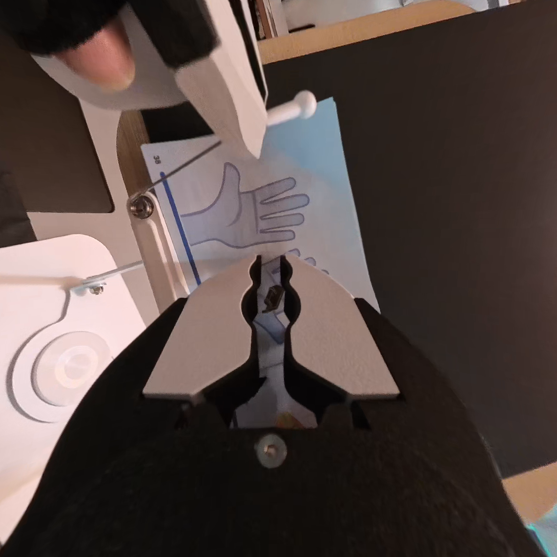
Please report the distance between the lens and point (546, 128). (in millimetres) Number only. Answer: 159
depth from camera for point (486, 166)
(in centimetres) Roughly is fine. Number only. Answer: 16
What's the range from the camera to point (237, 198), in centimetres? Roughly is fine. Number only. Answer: 14
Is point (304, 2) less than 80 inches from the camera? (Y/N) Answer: N
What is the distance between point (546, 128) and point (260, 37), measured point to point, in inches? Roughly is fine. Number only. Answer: 68
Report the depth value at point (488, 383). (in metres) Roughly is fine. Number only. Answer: 0.17
